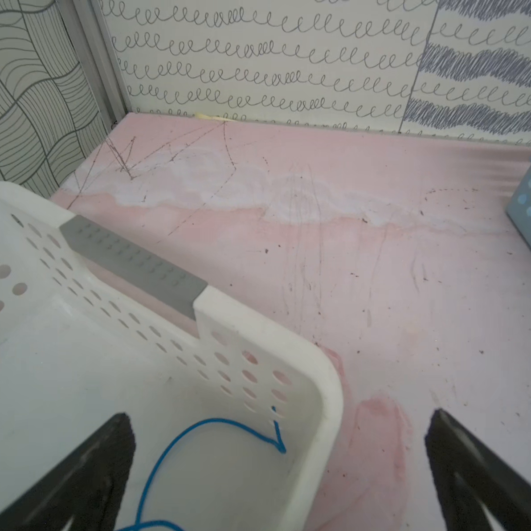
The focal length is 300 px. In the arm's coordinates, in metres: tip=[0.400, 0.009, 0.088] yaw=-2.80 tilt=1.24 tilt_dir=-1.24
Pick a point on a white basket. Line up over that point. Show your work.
White basket: pixel (320, 384)
Where the gripper would land: (276, 479)
Gap right in the image ≈ 0.015 m
Gap up in the image ≈ 0.014 m
Image right, in the arm's axes = (cos(yaw), sin(yaw)) = (cos(-2.80), sin(-2.80)) = (-0.942, -0.335)
Image up, in the arm's axes = (-sin(yaw), cos(yaw)) = (0.335, -0.942)
Move = gap right × image right + gap up × image up = 0.015 × (-0.942, -0.335) + 0.014 × (0.335, -0.942) = (-0.009, -0.018) m
Goal = tip + move = (0.400, 0.009) + (-0.009, -0.018) = (0.391, -0.009) m
Length of the move = √((-0.009)² + (-0.018)²) = 0.02012 m
Lined up already (within 0.02 m)? 0.02012 ≥ 0.02, so no
